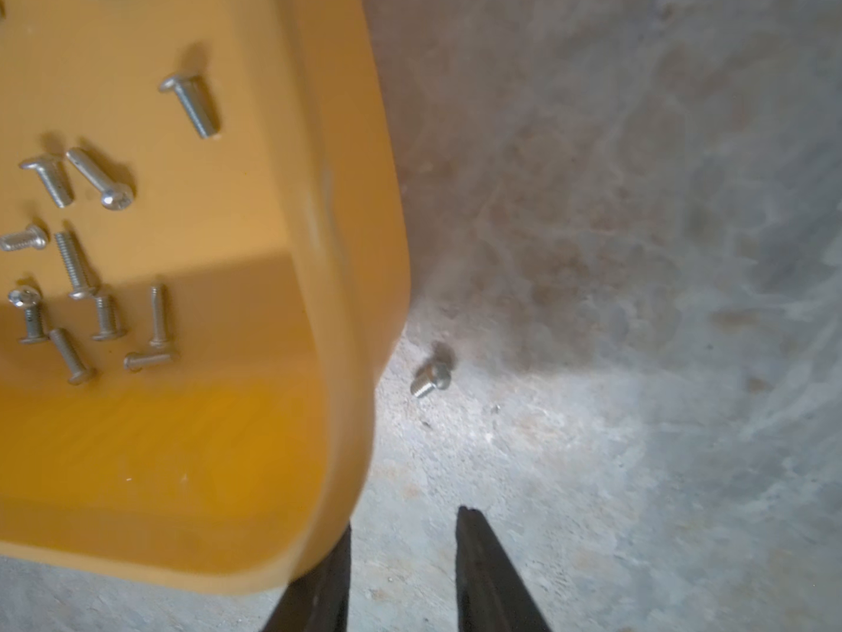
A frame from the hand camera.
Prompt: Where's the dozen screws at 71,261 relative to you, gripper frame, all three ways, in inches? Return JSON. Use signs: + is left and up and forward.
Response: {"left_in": 5.1, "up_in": 1.2, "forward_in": 3.2}

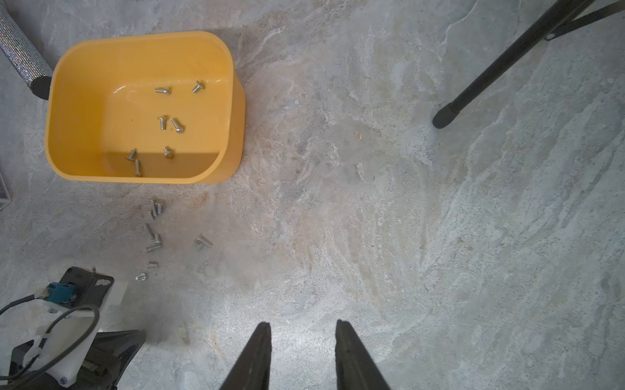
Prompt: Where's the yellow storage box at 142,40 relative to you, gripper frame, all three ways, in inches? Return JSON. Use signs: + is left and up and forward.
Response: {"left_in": 7.7, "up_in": 5.4, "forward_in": 10.0}

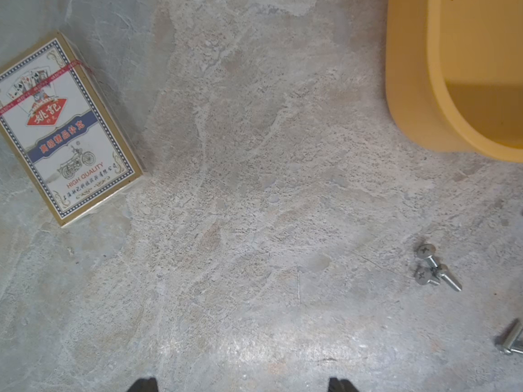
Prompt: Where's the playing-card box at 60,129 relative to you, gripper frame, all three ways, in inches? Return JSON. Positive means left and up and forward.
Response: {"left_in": 4.2, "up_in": 2.0, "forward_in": 4.4}

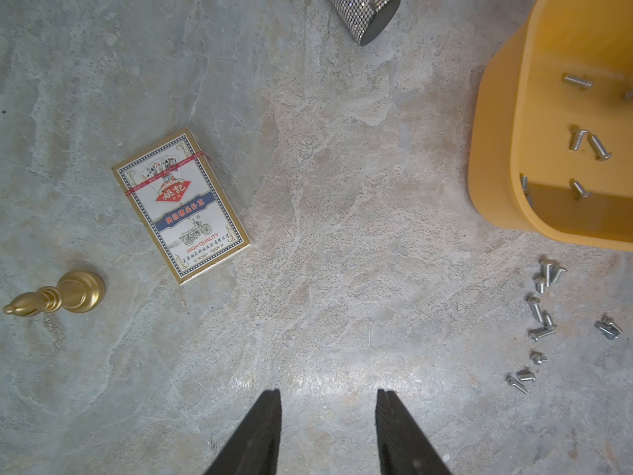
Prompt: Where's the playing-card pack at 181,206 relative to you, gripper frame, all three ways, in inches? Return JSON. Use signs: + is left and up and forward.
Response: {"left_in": 4.1, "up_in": 1.1, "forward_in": 4.5}

